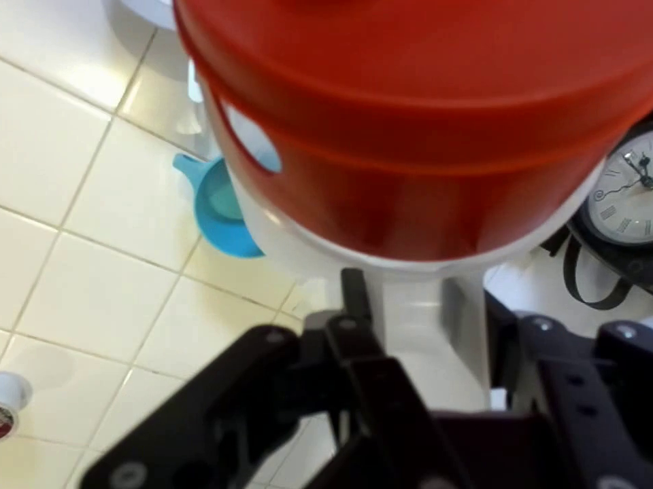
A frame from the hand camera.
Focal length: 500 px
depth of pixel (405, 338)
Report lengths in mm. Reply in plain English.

The distance from the camera to pixel (405, 338) is 161mm.

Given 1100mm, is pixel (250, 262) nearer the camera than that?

Yes

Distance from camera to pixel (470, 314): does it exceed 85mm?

Yes

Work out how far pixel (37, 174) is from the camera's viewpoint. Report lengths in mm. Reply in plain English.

Along the camera's viewing axis, pixel (37, 174) is 409mm out.

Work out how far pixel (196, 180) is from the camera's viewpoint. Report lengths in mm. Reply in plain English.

From where the picture was taken, pixel (196, 180) is about 391mm away.

